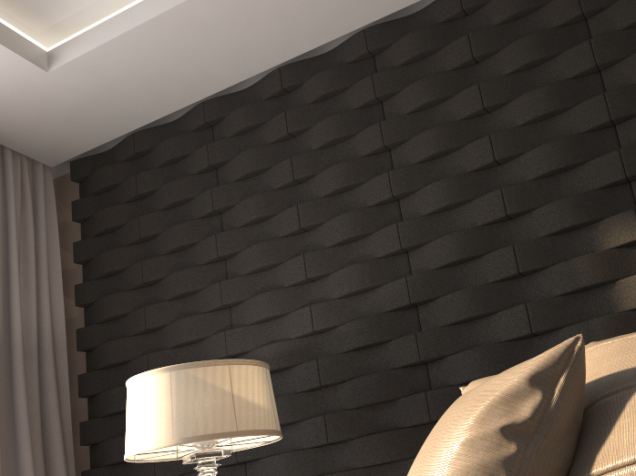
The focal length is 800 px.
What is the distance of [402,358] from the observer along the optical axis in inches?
106

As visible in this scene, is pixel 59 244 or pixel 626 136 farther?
pixel 59 244

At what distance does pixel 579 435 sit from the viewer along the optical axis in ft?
4.69

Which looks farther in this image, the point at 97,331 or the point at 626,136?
the point at 97,331

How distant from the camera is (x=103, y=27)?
303 centimetres

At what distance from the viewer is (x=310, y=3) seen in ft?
9.51

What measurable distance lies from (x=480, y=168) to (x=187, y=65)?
4.11 feet

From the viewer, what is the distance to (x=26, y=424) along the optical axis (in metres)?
3.24

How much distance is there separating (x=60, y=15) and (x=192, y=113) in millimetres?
641

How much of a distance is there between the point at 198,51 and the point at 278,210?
674 mm

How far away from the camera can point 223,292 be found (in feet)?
10.4

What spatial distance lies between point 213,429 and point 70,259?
72.3 inches

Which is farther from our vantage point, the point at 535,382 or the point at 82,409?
the point at 82,409

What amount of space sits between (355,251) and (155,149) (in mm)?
1153

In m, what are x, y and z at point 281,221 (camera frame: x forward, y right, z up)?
(3.12, -0.14, 0.06)

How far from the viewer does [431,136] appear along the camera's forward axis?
2.80 metres

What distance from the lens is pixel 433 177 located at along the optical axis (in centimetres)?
280

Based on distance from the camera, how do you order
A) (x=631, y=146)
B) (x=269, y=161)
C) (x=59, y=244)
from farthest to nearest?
(x=59, y=244)
(x=269, y=161)
(x=631, y=146)

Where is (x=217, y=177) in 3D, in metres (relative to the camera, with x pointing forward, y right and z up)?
(3.39, -0.41, 0.25)

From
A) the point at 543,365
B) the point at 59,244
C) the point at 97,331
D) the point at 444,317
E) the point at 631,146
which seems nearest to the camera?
the point at 543,365

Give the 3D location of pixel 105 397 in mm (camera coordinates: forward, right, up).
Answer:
(3419, -869, -657)

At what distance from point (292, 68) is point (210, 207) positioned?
649 mm

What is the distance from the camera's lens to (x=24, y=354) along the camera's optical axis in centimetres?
336
